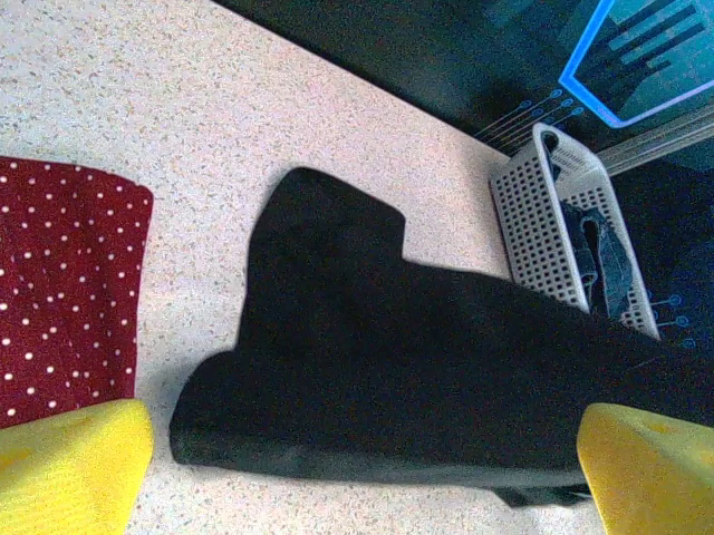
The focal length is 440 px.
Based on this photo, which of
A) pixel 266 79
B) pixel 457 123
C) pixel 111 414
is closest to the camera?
pixel 111 414

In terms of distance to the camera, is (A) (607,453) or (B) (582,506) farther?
(B) (582,506)

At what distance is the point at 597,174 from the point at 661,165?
0.410 feet

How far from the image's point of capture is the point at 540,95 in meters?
0.62

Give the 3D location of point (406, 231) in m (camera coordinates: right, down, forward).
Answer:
(0.058, -0.041, 0.506)

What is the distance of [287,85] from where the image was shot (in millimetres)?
445

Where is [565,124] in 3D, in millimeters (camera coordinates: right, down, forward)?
(339, -232, 702)

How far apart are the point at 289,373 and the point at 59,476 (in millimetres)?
225

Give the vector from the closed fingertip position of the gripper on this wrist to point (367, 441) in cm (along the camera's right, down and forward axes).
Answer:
(0.5, 6.4, 15.1)

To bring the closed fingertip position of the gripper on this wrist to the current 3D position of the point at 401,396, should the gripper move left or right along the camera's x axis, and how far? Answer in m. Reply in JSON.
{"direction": "right", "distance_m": 0.025}

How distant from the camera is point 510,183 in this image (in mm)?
629

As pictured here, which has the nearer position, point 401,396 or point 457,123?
point 401,396

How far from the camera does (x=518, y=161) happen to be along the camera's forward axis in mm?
616

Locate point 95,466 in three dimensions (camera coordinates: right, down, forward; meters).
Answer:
(-0.046, 0.035, 0.076)

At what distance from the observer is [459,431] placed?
0.24 metres

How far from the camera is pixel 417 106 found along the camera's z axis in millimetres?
610

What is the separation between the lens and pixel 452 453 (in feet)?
0.77

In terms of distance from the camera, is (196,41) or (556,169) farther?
(556,169)

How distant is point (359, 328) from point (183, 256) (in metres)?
0.15

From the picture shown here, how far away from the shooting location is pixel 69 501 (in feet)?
0.23

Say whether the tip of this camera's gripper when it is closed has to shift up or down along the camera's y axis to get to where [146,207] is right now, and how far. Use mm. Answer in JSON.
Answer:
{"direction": "up", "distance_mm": 73}

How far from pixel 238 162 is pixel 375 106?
0.751 feet

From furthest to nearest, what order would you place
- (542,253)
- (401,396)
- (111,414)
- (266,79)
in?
(542,253) → (266,79) → (401,396) → (111,414)

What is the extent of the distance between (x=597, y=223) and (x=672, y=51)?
0.25 m

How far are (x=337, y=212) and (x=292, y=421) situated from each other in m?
0.22

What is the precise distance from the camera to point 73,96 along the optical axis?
0.991 ft

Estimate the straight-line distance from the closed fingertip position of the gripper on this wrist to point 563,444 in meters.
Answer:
0.19
